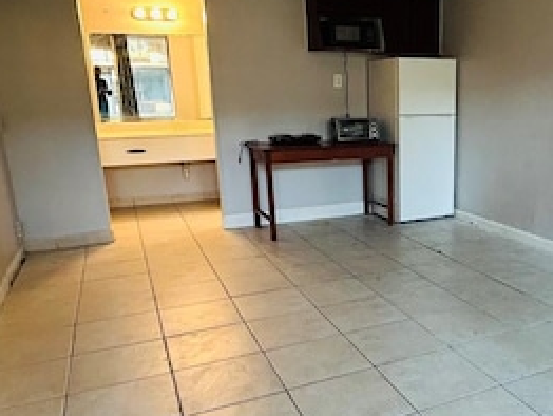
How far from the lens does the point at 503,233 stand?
14.1 feet

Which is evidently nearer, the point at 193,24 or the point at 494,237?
the point at 494,237

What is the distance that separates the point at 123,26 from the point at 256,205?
2384 millimetres

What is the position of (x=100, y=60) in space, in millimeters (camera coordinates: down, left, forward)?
(-1441, 1614, 6259)

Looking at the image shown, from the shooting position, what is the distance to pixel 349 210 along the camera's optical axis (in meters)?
5.45

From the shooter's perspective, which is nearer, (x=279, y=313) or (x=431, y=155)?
(x=279, y=313)

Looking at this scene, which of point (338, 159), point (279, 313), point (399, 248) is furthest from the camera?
point (338, 159)

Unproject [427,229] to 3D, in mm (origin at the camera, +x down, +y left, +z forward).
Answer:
(186, -1339, 4714)

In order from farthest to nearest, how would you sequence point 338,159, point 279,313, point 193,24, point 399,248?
1. point 193,24
2. point 338,159
3. point 399,248
4. point 279,313

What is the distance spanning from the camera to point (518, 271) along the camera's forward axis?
3.45 m

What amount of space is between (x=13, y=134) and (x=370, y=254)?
107 inches

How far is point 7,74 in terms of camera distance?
4.63 meters

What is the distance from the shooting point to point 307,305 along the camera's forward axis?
126 inches

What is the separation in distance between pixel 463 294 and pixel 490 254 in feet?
2.90

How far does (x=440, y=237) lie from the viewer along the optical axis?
441 centimetres

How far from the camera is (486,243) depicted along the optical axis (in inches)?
162

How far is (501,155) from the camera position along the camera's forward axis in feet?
14.1

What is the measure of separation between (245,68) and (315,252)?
175 centimetres

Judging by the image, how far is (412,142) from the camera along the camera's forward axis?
4808 millimetres

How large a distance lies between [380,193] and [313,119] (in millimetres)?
937

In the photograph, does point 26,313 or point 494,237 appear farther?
point 494,237

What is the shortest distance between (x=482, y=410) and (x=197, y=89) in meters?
5.18

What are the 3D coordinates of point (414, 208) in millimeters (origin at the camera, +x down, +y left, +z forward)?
(2, -1284, 4949)
